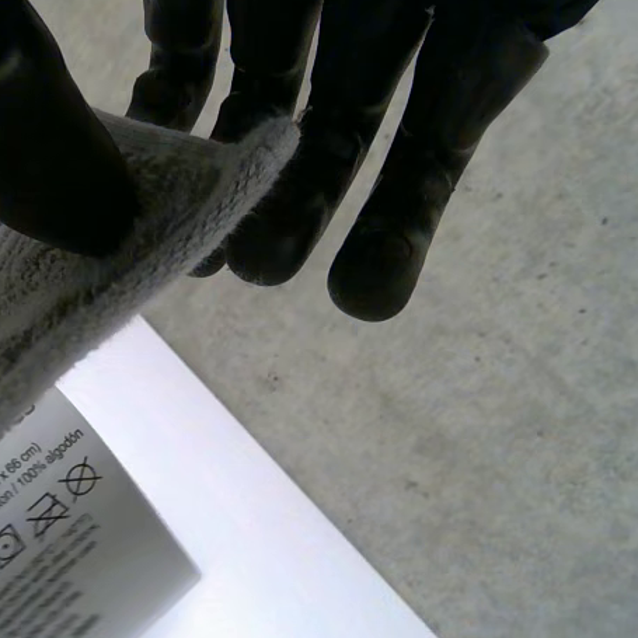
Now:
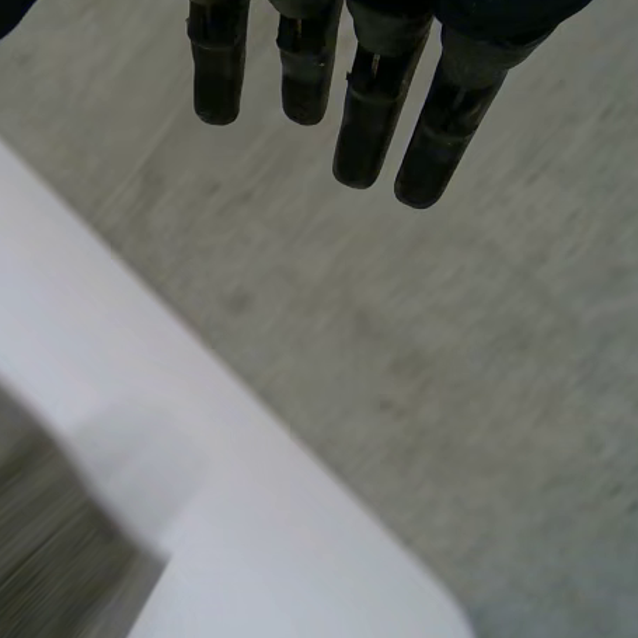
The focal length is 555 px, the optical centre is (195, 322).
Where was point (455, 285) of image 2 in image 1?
[474, 372]
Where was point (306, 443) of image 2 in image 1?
[334, 520]
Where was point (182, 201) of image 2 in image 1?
[221, 288]
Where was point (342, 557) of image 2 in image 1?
[369, 634]
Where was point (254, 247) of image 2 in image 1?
[286, 331]
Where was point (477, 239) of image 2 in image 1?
[493, 329]
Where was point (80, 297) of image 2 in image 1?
[127, 373]
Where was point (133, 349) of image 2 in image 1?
[173, 422]
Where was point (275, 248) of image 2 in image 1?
[305, 333]
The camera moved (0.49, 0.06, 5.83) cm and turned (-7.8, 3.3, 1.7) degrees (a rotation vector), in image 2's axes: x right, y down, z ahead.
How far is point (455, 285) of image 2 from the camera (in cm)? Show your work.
In image 1: (474, 372)
Lens distortion: small
With the camera's turn undone = (474, 372) rotated by (7.8, -3.3, -1.7) degrees = (435, 288)
Parallax in x = 435 - 455 = -20 px
Pixels from centre = 435 - 195 = 240 px
Depth = (focal length * move right - pixels from centre * move ahead) / parallax = (555 * 0.49 - 240 * 5.83) / (-20) = (271.95 - 1399.2) / (-20) = -1127.25 / (-20) = 56.4 cm
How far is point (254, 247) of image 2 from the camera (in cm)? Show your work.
In image 1: (286, 331)
Lens distortion: small
With the camera's turn undone = (286, 331) rotated by (7.8, -3.3, -1.7) degrees = (253, 253)
Parallax in y = 253 - 247 = 6 px, too small to triangulate
Estimated depth: about 63.9 cm
